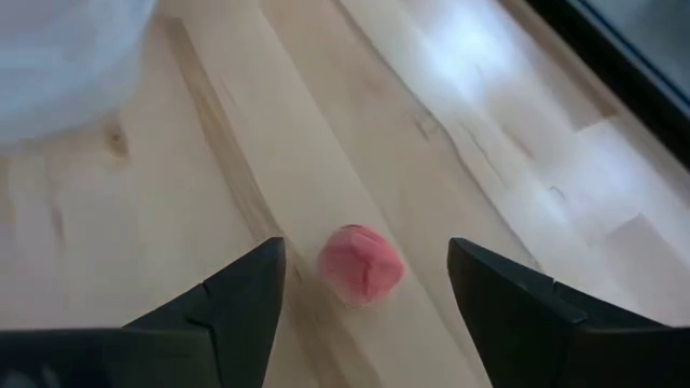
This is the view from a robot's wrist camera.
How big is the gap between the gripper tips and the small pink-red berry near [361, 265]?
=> 0.5 inches
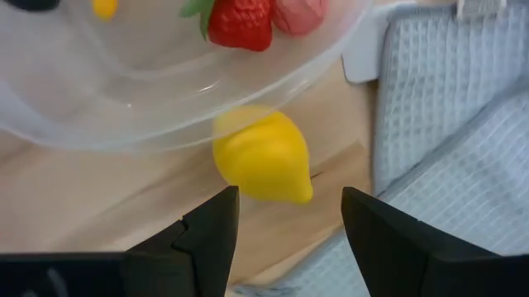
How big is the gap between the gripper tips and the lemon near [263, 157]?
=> 0.9 inches
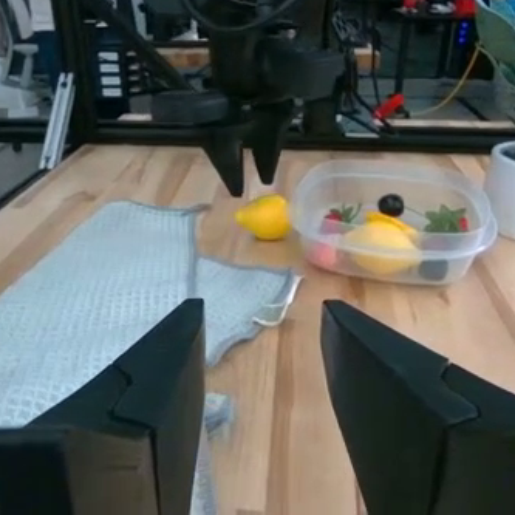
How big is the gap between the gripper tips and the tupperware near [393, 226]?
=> 12.3 inches
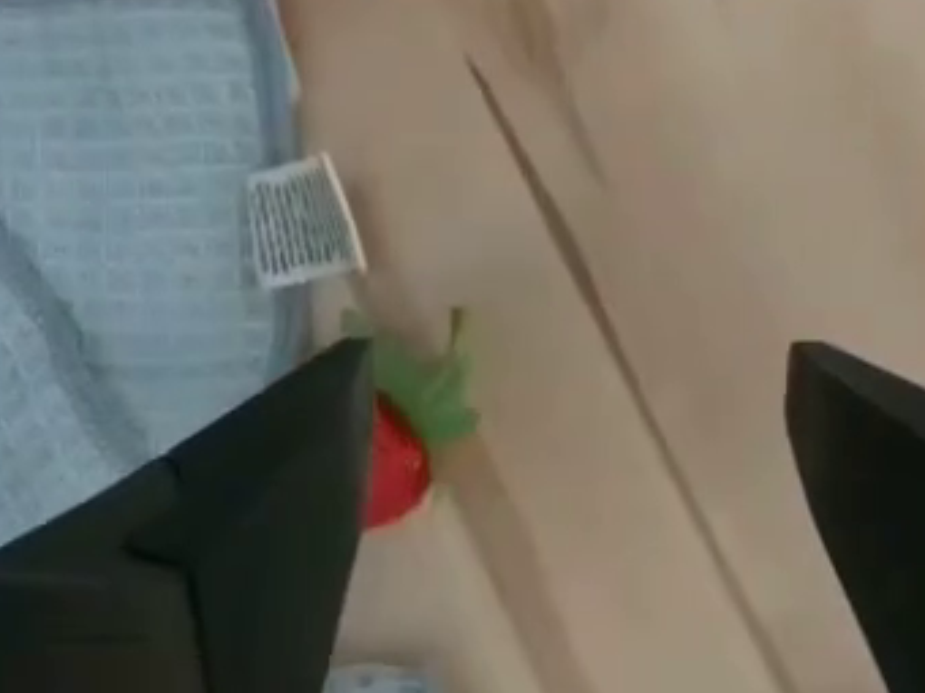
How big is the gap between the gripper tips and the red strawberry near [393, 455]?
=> 2.5 inches
